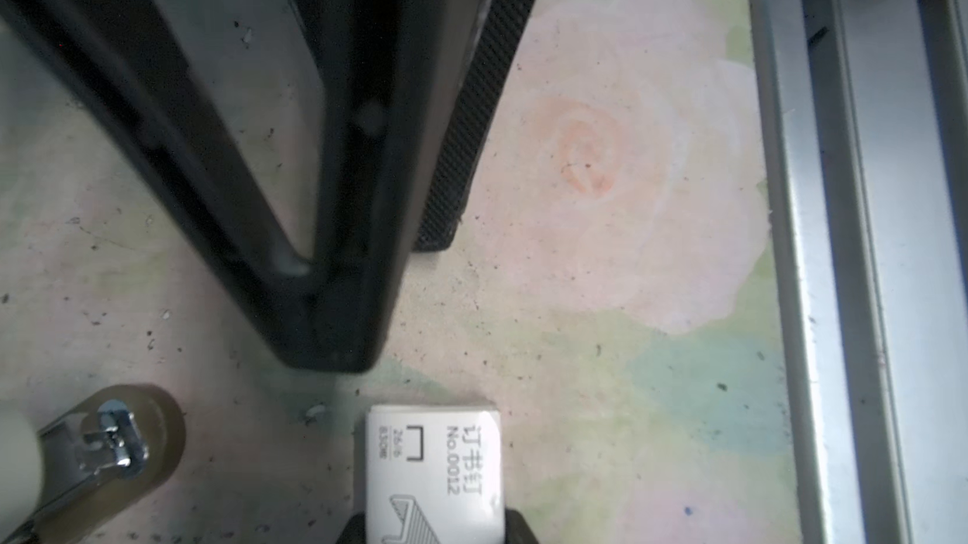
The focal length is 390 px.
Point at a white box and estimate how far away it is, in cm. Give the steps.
Position in the image: (434, 449)
Opposite edges: (366, 513), (504, 513)
Size in pixels = 504 − 366 = 138 px
Real size ≈ 3.1 cm
Distance = focal length × real size / size in pixels = 390 × 3.1 / 138 = 8.8 cm
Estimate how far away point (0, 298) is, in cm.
11.9
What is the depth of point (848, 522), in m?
0.094
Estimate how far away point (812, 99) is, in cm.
11.0
